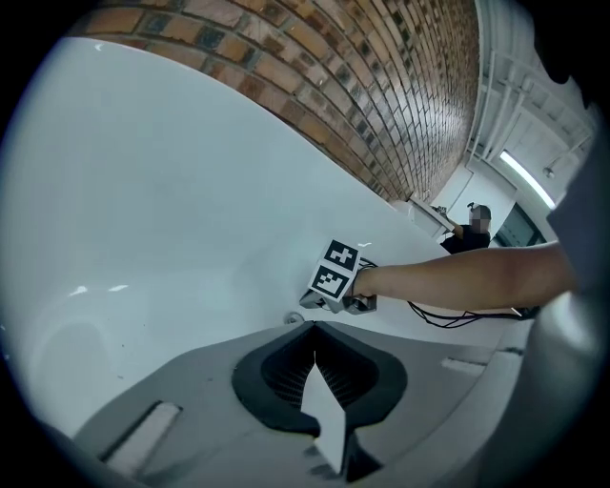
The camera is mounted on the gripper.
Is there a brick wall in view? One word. Yes
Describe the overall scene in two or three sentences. A fisheye view looks past a grey gripper with black ribbed fingers into a glossy white basin, possibly a bathtub, beside a brick wall. An arm reaches in from the right holding a device with black-and-white square markers on it. In the background a person in dark clothes and a cap is under a white ceiling with exposed pipes.
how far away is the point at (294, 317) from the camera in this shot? 16.0 inches
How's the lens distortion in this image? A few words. Strong fisheye, dark rounded corners
